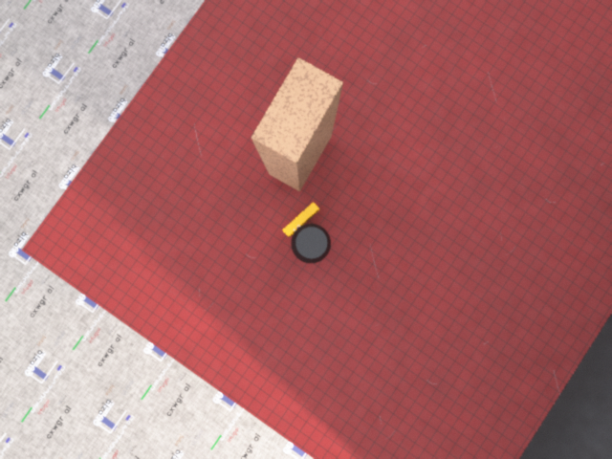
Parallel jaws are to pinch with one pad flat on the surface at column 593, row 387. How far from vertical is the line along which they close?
90 deg
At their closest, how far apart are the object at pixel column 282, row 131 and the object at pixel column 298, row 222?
25mm
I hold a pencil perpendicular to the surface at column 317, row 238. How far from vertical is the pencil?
0 deg
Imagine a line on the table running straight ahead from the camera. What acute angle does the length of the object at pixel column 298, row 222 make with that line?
49 deg
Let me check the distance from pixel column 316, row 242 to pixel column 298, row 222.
115mm
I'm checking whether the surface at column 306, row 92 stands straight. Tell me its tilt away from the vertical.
90 deg
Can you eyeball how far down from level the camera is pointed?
87 deg
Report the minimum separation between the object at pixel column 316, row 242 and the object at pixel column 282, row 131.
51mm
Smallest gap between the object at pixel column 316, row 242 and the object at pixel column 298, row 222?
4mm
